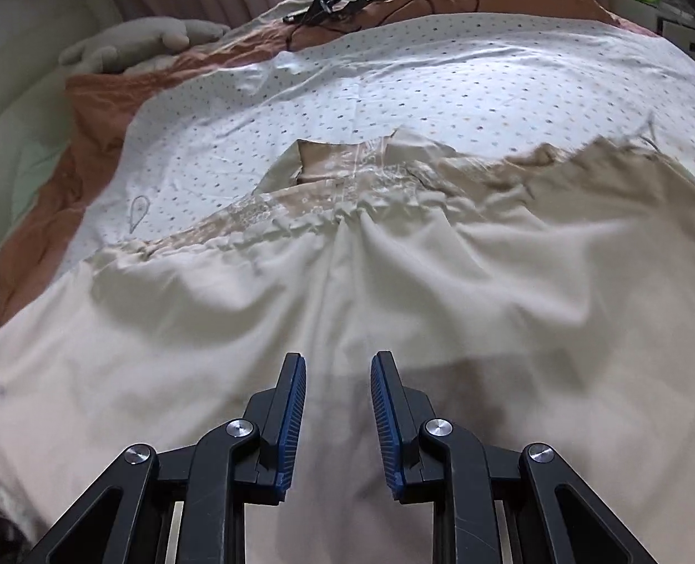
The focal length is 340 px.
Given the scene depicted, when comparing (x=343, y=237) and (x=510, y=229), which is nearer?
(x=510, y=229)

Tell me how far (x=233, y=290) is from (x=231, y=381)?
0.263 ft

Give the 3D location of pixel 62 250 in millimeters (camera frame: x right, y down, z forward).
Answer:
(-595, -65, 534)

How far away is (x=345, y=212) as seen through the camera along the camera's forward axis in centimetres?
27.9

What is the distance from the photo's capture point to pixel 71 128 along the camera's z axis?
0.696 metres

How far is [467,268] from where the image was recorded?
0.222m

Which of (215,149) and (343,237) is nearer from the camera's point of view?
(343,237)

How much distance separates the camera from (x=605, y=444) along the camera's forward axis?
5.30 inches

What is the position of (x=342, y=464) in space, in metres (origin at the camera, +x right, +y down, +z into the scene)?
(-0.002, 0.104, 0.176)

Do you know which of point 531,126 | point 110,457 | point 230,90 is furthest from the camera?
point 230,90

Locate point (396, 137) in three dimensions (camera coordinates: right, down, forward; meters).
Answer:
(0.047, -0.137, 0.304)

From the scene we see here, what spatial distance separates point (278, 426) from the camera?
0.080 metres

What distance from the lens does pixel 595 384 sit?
155mm

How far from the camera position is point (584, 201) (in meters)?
0.216

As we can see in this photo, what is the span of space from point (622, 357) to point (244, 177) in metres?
0.440

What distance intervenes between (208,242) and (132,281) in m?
0.101

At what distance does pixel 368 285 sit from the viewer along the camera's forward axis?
0.242 meters

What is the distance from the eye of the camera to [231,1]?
106.4 cm

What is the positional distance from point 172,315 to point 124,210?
13.85 inches

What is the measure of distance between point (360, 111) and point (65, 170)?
925mm

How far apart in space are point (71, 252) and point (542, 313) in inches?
28.58

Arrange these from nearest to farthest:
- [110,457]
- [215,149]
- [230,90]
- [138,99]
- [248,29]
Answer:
[110,457]
[215,149]
[230,90]
[138,99]
[248,29]

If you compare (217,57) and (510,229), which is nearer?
(510,229)
